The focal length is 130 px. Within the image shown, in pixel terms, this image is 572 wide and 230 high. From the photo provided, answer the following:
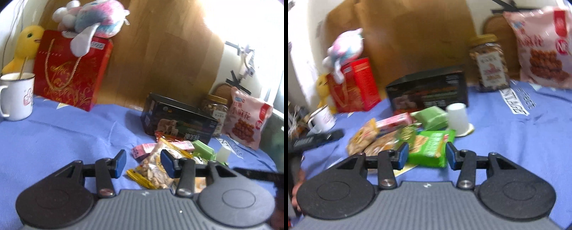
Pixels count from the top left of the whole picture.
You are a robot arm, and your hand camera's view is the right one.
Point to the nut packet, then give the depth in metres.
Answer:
(364, 138), 0.240 metres

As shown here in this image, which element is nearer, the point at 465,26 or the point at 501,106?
the point at 501,106

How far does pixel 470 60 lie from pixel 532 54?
0.213 m

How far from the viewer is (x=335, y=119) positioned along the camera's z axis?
0.472 metres

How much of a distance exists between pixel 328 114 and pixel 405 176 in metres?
0.424

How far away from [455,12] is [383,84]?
1.318ft

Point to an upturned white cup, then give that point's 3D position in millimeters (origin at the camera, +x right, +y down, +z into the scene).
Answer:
(458, 118), at (50, 9, 208)

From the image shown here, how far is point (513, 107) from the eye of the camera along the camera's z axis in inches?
8.93

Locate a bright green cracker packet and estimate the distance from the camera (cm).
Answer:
[431, 148], 17.6 cm

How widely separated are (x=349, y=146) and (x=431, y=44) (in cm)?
39.2

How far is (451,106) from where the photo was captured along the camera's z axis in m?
0.221

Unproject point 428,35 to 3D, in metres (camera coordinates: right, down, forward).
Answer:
(0.006, -0.263, 0.390)

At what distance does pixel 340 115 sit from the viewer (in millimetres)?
501

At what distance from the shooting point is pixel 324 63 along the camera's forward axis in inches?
17.22

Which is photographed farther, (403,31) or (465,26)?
(403,31)

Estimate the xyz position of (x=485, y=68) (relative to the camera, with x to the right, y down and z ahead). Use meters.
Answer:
(0.156, -0.121, 0.313)

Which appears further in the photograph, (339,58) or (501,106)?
(339,58)

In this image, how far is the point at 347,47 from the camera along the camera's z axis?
1.195 ft

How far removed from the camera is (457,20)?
1.105ft

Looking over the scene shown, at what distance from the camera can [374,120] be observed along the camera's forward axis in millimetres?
277
